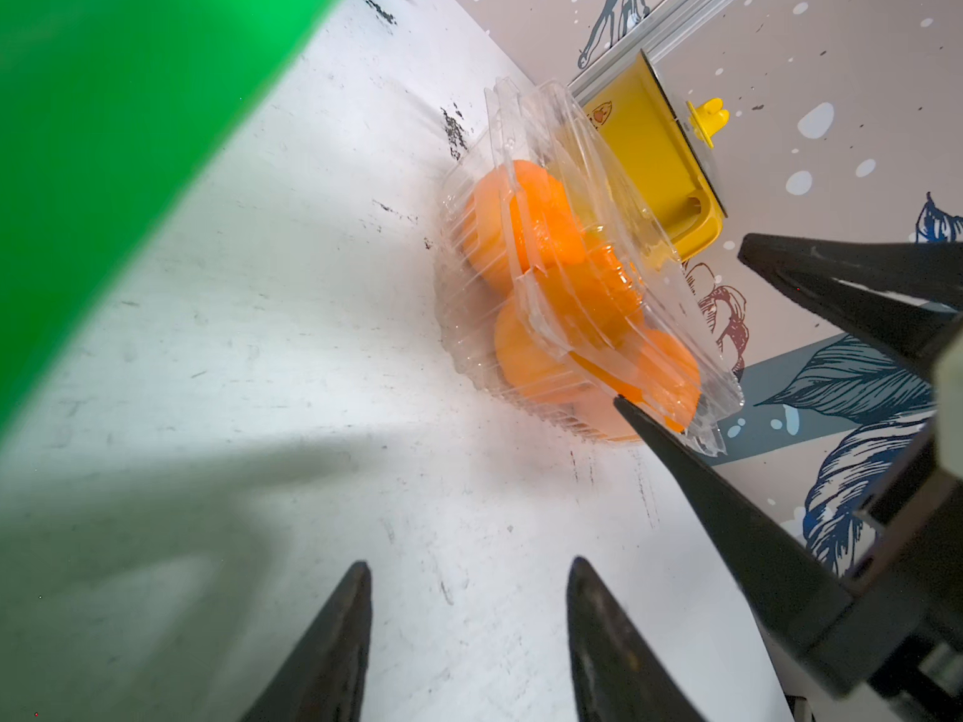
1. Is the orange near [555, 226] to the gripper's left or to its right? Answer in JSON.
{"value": "right"}
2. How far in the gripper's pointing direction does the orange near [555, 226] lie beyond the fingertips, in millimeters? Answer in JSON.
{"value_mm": 126}
